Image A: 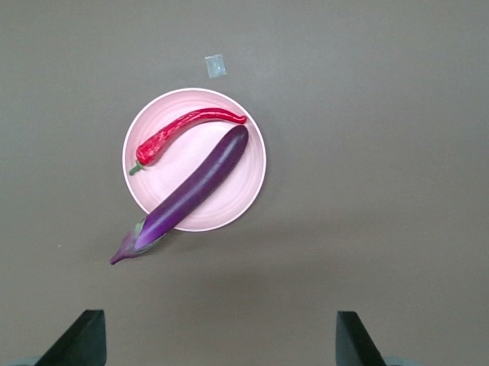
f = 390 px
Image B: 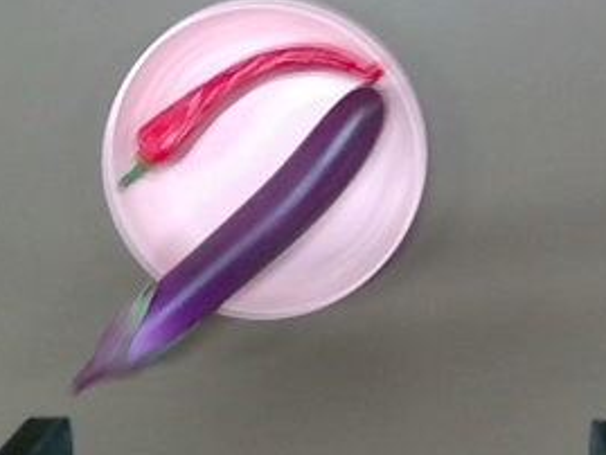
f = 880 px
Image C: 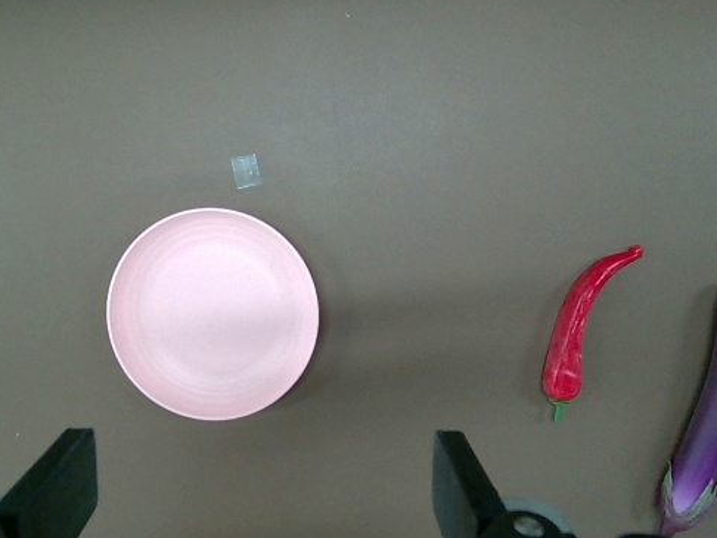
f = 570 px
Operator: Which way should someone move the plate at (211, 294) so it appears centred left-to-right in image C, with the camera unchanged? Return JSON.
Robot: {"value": "right"}
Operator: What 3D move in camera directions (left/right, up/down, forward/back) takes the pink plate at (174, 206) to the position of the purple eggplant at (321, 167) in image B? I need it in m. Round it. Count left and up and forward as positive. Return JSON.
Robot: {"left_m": -0.10, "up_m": 0.03, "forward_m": -0.03}
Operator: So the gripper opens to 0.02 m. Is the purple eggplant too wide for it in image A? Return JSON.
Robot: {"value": true}
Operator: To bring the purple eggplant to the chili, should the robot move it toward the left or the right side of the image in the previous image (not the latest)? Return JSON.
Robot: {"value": "left"}
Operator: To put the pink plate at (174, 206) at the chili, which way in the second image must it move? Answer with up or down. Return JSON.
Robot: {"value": "up"}
